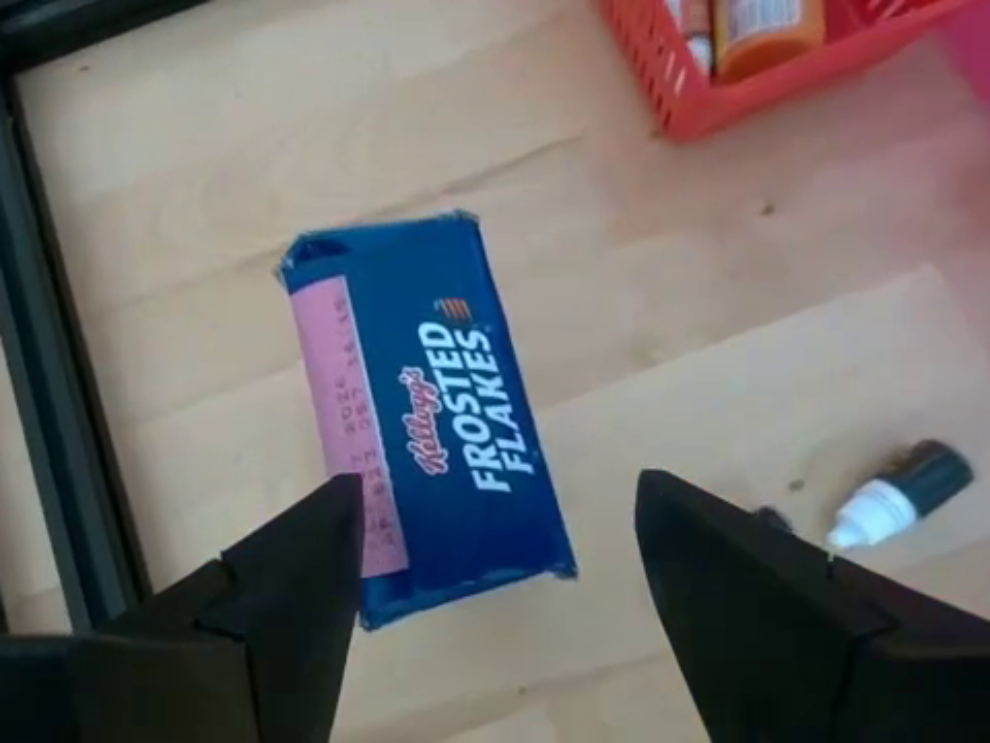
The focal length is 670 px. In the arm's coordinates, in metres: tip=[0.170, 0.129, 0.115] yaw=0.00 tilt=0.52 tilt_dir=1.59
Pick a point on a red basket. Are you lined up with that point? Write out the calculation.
Red basket: pixel (661, 60)
Going straight down, the gripper lands at: (491, 494)
Gap right in the picture ≈ 0.063 m
Gap up in the picture ≈ 0.140 m
Picture right, in the arm's axes = (cos(yaw), sin(yaw)) = (cos(0.00), sin(0.00)) = (1.000, 0.000)
Picture up, in the arm's axes = (-sin(yaw), cos(yaw)) = (0.000, 1.000)
Move = gap right · picture right + gap up · picture up = 0.063 · (1.000, 0.000) + 0.140 · (0.000, 1.000) = (0.063, 0.140) m
New position = tip + move = (0.170, 0.129) + (0.063, 0.140) = (0.233, 0.269) m
Length of the move = √(0.063² + 0.140²) = 0.154 m
Lined up (within 0.02 m)? 0.154 ≥ 0.02, so no
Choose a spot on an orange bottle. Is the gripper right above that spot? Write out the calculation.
Orange bottle: pixel (766, 29)
Going straight down, the gripper lands at: (491, 494)
Gap right in the picture ≈ 0.100 m
Gap up in the picture ≈ 0.153 m
Picture right, in the arm's axes = (cos(yaw), sin(yaw)) = (cos(0.00), sin(0.00)) = (1.000, 0.000)
Picture up, in the arm's axes = (-sin(yaw), cos(yaw)) = (0.000, 1.000)
Move = gap right · picture right + gap up · picture up = 0.100 · (1.000, 0.000) + 0.153 · (0.000, 1.000) = (0.100, 0.153) m
New position = tip + move = (0.170, 0.129) + (0.100, 0.153) = (0.270, 0.282) m
Length of the move = √(0.100² + 0.153²) = 0.183 m
Lined up (within 0.02 m)? 0.183 ≥ 0.02, so no
